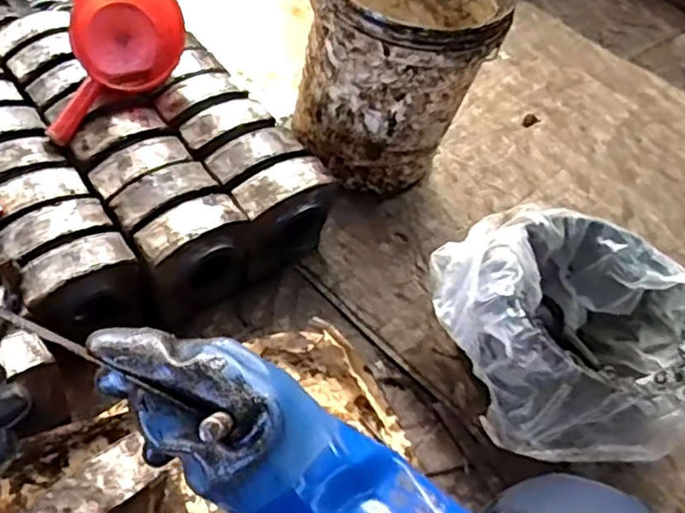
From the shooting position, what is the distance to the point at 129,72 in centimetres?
99.0

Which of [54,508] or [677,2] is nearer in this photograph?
[54,508]

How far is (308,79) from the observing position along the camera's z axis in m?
1.059

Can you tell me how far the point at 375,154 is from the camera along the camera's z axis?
1.085m

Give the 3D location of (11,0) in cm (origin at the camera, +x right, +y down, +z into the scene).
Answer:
(-65.5, -51.0, 116.6)

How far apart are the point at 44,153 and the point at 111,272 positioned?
23.9 centimetres

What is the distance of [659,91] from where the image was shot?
138.8 cm

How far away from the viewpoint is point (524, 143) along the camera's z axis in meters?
1.293

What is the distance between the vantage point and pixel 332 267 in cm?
106.2

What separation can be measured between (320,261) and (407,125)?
0.256 metres

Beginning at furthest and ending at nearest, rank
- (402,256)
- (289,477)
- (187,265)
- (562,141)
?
(562,141) → (402,256) → (187,265) → (289,477)

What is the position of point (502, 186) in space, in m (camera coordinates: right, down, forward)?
(0.279, -0.125, 1.227)

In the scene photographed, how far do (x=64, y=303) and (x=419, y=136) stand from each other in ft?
2.004

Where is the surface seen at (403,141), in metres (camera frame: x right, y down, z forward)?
(0.091, -0.185, 1.064)

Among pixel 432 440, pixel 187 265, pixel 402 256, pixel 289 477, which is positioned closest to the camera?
pixel 289 477

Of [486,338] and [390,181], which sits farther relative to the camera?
[390,181]

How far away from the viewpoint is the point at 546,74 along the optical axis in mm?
1428

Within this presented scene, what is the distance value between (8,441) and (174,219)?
1.746ft

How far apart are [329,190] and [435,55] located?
0.783ft

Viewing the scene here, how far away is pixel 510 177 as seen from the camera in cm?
124.1

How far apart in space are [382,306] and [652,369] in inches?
14.30

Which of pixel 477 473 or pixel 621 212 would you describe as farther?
pixel 621 212

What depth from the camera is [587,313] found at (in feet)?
3.326
